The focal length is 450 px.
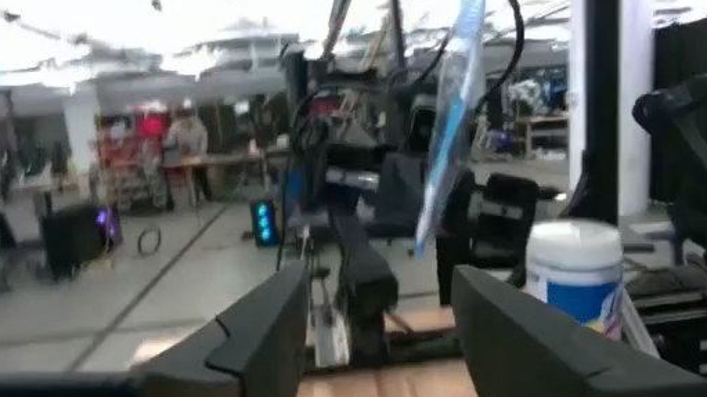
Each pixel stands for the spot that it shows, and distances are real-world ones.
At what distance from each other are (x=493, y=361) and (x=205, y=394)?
5.7 centimetres

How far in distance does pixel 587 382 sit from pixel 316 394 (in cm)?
62.7

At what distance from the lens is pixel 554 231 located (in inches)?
21.78

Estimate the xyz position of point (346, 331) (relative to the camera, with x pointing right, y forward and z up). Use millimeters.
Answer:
(-11, 672, -200)

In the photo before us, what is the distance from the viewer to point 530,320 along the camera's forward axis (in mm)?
76

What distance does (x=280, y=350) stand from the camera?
0.077 m

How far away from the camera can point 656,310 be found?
711mm

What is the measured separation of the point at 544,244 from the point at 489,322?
50.0cm

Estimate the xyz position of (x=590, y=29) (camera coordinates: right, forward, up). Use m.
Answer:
(0.286, 0.549, 0.204)

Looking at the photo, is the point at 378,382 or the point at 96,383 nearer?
the point at 96,383

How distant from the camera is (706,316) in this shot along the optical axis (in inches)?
26.90

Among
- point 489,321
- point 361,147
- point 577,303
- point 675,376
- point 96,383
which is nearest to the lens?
point 96,383

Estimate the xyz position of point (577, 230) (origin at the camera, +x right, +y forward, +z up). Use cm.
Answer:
(27.0, 54.5, -3.9)

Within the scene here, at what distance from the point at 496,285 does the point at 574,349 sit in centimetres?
2.7

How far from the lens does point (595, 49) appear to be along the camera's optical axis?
0.549 metres

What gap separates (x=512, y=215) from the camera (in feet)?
1.327

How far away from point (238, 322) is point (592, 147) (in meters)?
0.605

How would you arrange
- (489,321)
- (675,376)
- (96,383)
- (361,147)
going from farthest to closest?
(361,147) > (489,321) > (675,376) > (96,383)

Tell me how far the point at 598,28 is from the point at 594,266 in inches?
11.17

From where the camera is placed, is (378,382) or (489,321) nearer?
(489,321)

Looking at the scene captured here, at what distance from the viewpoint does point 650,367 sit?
0.199 ft

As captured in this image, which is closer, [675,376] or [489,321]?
[675,376]

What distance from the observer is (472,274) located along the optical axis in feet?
0.324
